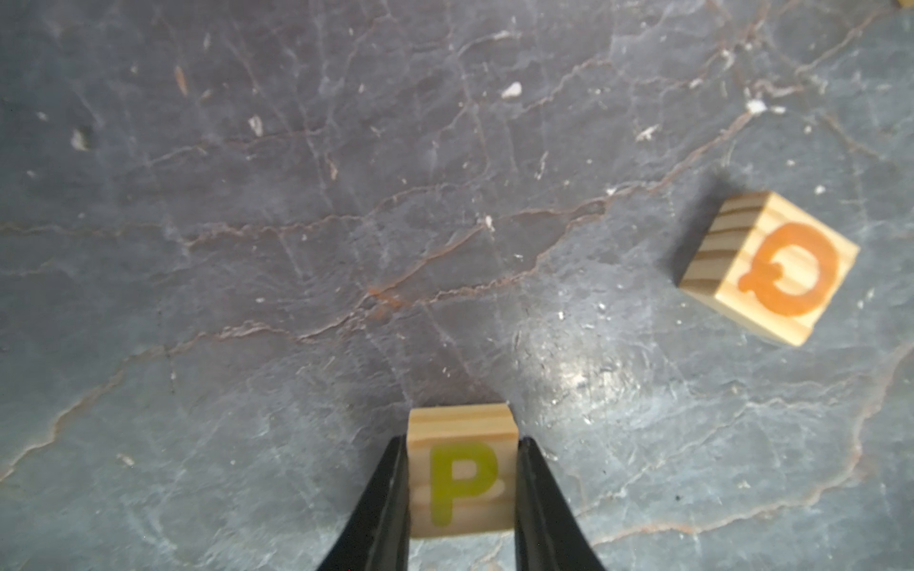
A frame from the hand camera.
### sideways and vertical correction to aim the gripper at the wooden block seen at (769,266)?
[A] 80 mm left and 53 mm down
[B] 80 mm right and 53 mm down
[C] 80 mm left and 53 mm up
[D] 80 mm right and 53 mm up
[D] 80 mm right and 53 mm up

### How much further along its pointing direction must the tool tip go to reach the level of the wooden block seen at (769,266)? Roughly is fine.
13 mm

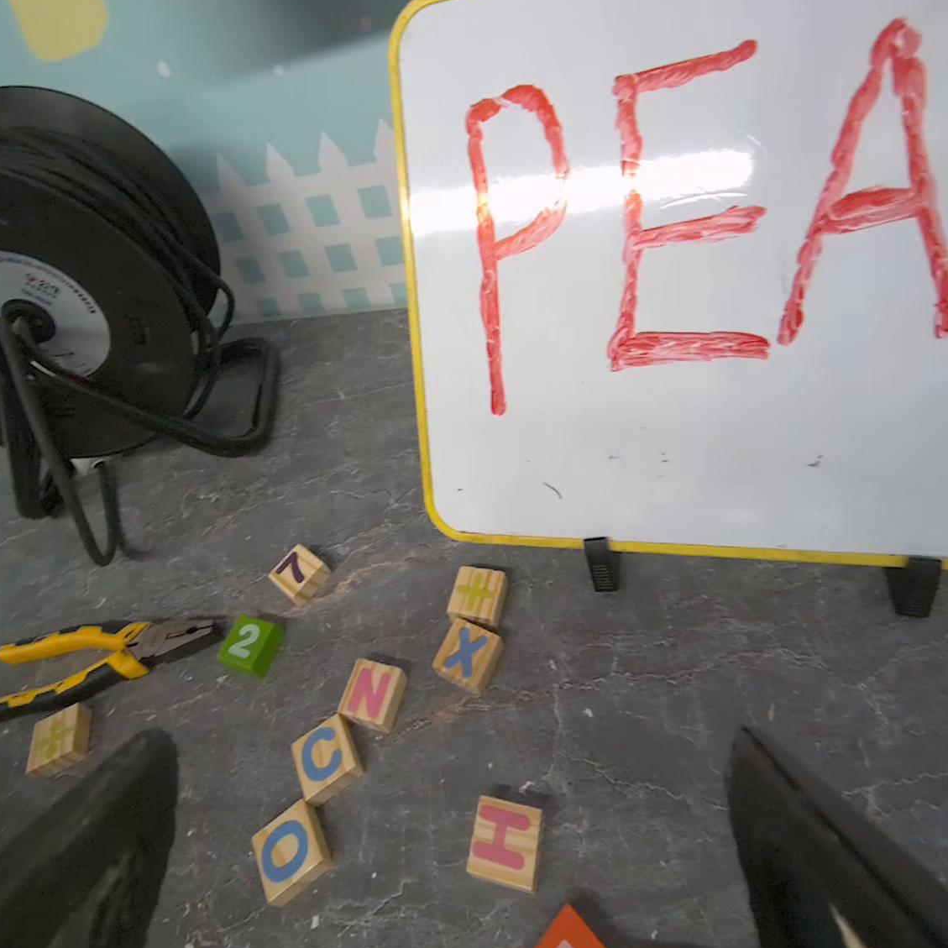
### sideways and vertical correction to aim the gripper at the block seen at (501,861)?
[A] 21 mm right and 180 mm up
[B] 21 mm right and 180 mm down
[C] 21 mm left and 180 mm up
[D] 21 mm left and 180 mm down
[B] 21 mm right and 180 mm down

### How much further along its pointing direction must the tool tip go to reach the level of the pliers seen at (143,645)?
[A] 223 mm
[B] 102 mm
[A] 223 mm

